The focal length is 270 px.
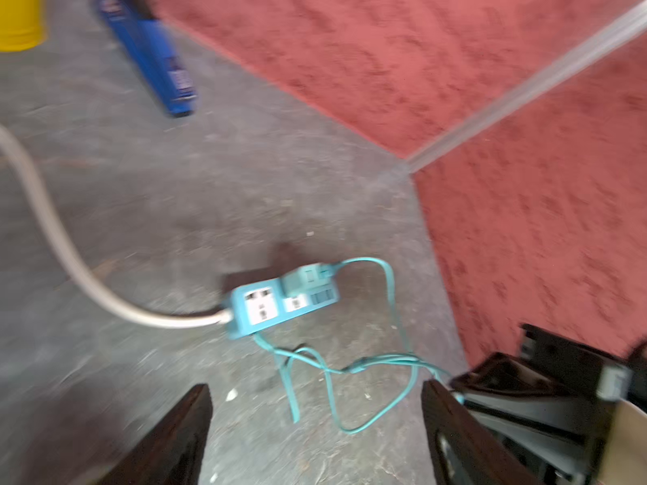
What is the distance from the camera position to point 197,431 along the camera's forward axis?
3.35 inches

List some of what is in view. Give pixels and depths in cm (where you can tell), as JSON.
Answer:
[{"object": "power strip", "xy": [267, 306], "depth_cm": 31.0}, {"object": "loose teal cable", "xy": [349, 369]}]

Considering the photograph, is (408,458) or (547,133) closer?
(408,458)

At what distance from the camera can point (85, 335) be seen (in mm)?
219

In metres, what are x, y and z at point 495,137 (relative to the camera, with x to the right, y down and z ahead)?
(0.454, -0.261, 0.733)

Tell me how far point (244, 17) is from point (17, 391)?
19.64 inches

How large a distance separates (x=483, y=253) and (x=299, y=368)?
0.60 metres

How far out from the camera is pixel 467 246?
0.76 meters

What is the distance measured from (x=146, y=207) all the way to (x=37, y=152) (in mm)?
93

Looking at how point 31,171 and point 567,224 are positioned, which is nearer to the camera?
point 31,171

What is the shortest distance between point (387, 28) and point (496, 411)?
54.4 centimetres

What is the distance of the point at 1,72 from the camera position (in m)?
0.24

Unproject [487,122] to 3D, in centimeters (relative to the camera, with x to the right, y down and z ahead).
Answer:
(43.7, -30.1, 74.3)

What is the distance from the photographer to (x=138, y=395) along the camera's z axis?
230 millimetres

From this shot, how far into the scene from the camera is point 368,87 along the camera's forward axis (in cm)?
58.7

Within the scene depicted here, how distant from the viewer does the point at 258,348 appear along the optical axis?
0.32 m

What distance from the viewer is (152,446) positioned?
0.217 feet

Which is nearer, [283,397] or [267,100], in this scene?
[283,397]
